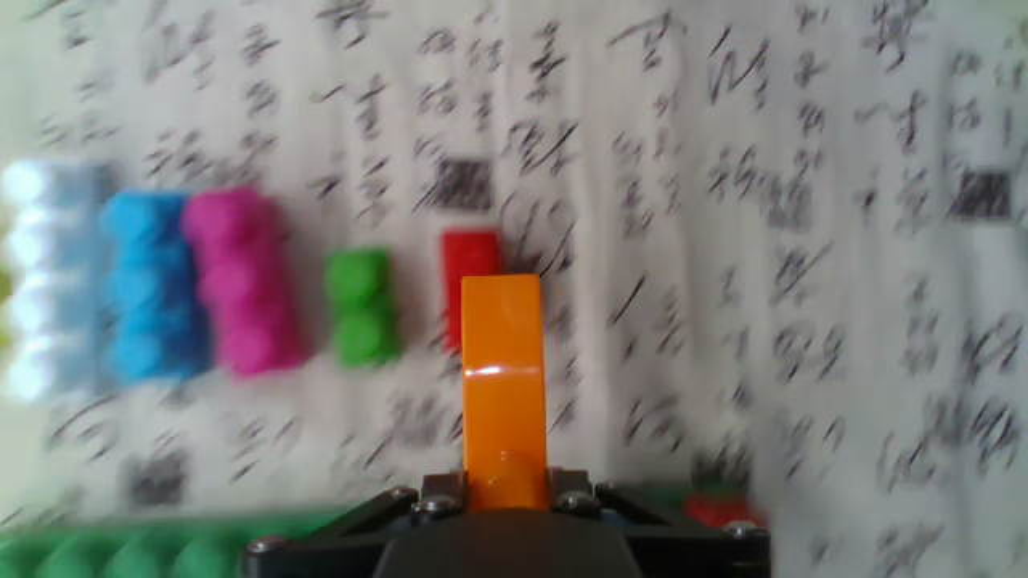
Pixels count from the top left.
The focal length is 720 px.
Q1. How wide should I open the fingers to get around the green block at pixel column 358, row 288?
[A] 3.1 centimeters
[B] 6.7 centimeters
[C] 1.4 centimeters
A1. [A] 3.1 centimeters

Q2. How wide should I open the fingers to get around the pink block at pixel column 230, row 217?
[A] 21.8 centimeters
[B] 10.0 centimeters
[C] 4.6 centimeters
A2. [C] 4.6 centimeters

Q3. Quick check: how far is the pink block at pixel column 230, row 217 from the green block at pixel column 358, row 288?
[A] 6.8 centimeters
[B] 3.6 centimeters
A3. [A] 6.8 centimeters

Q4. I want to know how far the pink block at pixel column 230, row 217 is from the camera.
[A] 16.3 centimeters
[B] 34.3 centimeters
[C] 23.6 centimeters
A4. [B] 34.3 centimeters

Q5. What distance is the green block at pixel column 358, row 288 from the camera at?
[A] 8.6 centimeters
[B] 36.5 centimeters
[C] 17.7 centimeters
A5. [B] 36.5 centimeters

